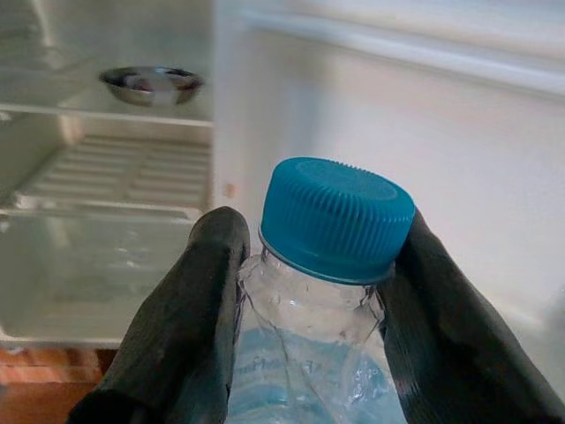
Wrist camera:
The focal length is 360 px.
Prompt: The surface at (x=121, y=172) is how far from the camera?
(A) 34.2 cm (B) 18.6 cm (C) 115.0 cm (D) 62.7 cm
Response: D

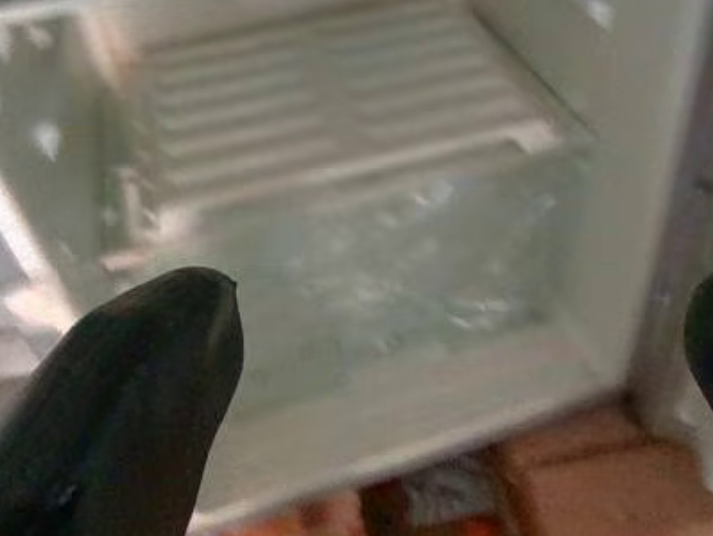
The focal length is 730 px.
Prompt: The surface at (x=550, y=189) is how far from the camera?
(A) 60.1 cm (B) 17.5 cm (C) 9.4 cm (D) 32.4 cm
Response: A

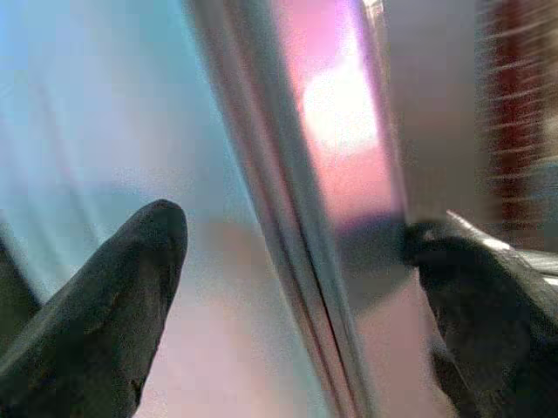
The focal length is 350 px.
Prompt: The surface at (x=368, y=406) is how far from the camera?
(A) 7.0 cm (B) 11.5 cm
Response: B

